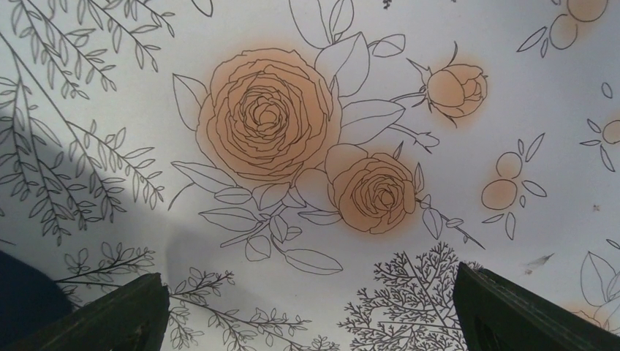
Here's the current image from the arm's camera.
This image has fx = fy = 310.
### camera to pixel (157, 67) distance pls
Answer in cm. No need to be exact.
Maybe 9 cm.

### Which is farther from the spot the photo was taken from, the floral cloth at (306, 274) or pixel (568, 314)?
The floral cloth at (306, 274) is further.

### pixel (515, 303) or pixel (61, 246) nearer to camera
It's pixel (515, 303).

### Quick one: depth of pixel (448, 19)? Answer in cm. No need to be exact.
I'd say 9 cm.

### What's the camera's distance to pixel (325, 257)? Answer in cm. No need to be exact.
Roughly 11 cm.

### Tell me how far it is between the floral cloth at (306, 274) and pixel (448, 19). Answer in cm. No need to be exact.
Approximately 9 cm.

### Distance of pixel (515, 303) relative to pixel (568, 314)? Answer in cm. No need to be exact.
About 1 cm, straight-line.

### What's the depth of pixel (100, 159) in this frame? Answer in cm. No need to be exact.
I'd estimate 9 cm.

